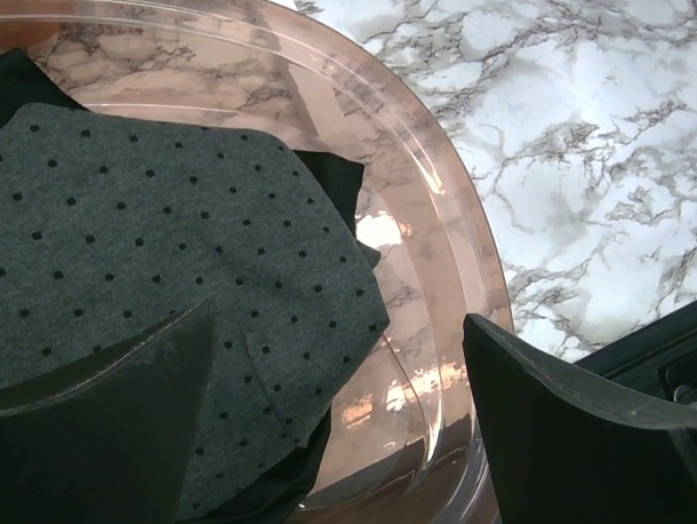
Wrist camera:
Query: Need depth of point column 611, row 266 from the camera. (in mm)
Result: ~439 mm
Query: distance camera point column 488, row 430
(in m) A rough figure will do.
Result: ~0.12 m
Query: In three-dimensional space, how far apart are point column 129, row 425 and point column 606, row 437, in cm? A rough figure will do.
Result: ~9 cm
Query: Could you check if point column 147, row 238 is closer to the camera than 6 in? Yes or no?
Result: no
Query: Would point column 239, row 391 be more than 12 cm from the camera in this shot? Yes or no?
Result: yes
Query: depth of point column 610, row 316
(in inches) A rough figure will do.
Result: ~17 in
